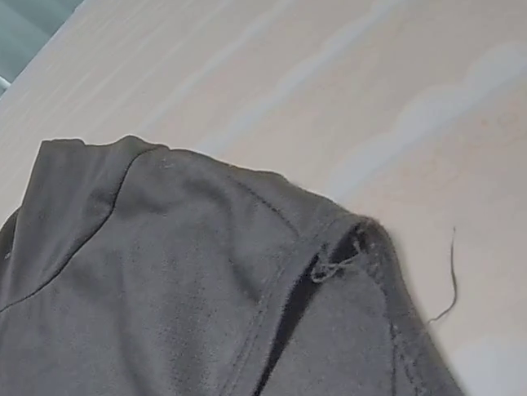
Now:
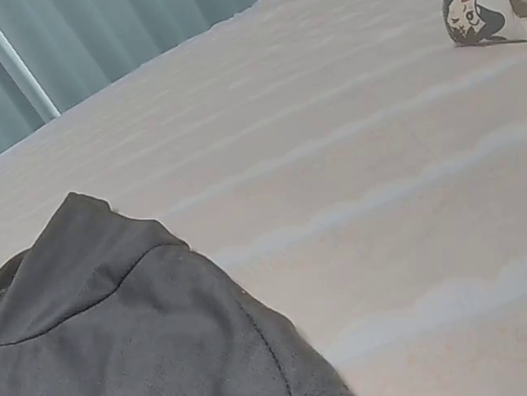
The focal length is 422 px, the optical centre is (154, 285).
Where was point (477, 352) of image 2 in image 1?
[465, 147]
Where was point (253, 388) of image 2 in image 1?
[263, 242]
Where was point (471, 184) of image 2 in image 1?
[420, 6]
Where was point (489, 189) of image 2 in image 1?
[438, 4]
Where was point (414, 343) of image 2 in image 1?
[403, 157]
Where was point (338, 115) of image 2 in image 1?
out of view
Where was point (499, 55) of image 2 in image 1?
out of view
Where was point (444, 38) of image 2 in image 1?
out of view
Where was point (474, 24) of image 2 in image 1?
out of view
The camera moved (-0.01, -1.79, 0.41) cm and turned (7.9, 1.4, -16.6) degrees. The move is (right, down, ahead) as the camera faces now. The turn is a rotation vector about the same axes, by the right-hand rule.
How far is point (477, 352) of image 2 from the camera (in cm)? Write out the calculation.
In image 1: (465, 147)
Lens distortion: too large to triangulate
Depth by eye: about 10.4 cm
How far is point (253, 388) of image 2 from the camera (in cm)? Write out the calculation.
In image 1: (263, 242)
Lens distortion: small
Corrected for the turn = (263, 242) rotated by (-7.9, -1.4, 16.6) degrees = (252, 331)
Disparity in y = 331 - 388 = -57 px
Pixels from centre = 331 - 285 = 46 px
Depth = (focal length * move down - pixels from centre * move ahead) / disparity = (422 * (-1.79) - 46 * 0.41) / (-57) = (-755.38 - 18.86) / (-57) = -774.24 / (-57) = 13.6 cm
